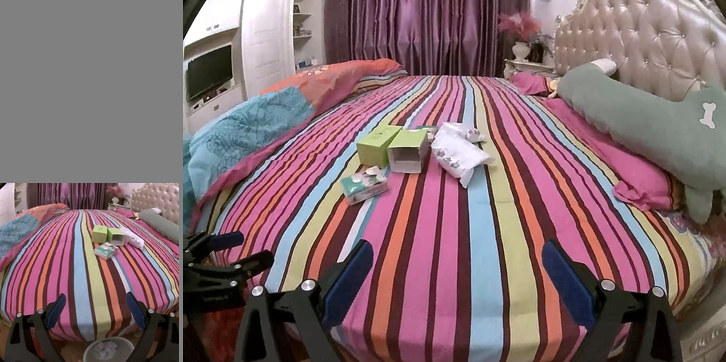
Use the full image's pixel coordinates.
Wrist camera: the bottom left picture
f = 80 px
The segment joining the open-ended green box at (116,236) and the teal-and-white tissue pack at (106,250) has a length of 9.7 centimeters.
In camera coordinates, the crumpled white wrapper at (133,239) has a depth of 29.1 centimeters.
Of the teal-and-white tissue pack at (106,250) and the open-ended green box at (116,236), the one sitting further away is the open-ended green box.
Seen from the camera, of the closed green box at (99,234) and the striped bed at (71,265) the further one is the closed green box.
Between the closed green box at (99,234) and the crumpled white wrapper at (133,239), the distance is 14.3 centimeters.
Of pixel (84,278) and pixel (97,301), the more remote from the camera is pixel (84,278).
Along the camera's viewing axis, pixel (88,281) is 20.2 centimeters out.
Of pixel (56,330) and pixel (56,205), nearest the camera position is pixel (56,330).
